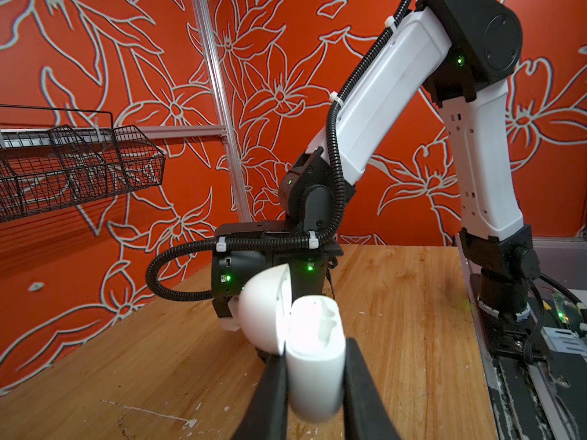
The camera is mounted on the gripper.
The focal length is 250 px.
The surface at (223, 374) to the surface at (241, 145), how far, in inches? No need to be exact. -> It's about 28 inches.
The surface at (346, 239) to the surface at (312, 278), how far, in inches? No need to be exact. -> It's about 24 inches.
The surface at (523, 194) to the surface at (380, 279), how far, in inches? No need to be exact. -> It's about 17 inches.
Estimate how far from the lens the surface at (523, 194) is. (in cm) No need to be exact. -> About 57 centimeters.
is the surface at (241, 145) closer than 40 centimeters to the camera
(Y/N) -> N
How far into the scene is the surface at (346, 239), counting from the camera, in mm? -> It's 846 millimeters away.
